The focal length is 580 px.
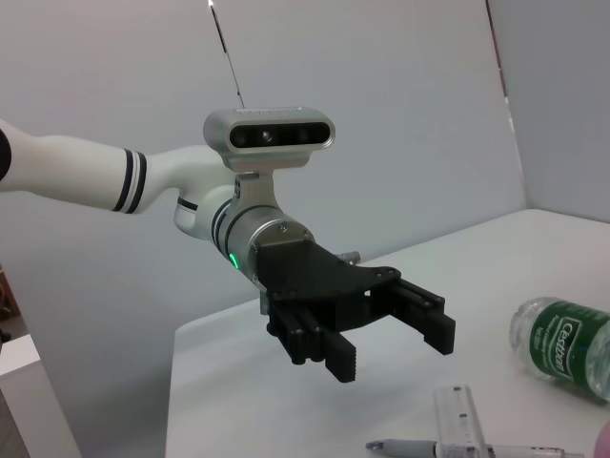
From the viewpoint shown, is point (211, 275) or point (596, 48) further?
point (211, 275)

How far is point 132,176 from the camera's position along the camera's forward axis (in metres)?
0.57

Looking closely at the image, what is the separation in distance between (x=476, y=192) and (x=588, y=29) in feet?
1.01

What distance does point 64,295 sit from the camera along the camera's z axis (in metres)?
0.85

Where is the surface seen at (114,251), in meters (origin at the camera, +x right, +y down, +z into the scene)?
(-0.291, 0.031, 0.858)

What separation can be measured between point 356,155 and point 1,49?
20.21 inches

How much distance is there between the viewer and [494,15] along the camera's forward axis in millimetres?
877

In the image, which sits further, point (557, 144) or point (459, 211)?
point (459, 211)

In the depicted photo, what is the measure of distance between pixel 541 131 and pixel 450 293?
1.062ft

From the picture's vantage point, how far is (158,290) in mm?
881

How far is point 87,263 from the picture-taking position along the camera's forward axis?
2.800ft

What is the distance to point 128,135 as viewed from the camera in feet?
2.70

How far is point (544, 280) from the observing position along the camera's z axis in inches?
25.89

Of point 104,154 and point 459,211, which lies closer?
point 104,154

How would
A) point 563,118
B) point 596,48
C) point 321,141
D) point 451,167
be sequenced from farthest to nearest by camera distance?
point 451,167 → point 563,118 → point 596,48 → point 321,141

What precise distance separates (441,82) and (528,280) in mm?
367

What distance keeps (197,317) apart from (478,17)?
0.63 metres

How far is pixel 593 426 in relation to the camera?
1.292 feet

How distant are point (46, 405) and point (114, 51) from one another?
698 mm

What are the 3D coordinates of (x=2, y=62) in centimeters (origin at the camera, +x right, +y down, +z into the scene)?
(-41.2, -22.3, 77.6)

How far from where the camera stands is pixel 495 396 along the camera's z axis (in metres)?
0.46

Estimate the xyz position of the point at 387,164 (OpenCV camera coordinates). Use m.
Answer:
(0.120, -0.103, 0.909)

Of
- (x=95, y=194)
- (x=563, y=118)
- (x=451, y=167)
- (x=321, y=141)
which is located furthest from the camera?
(x=451, y=167)
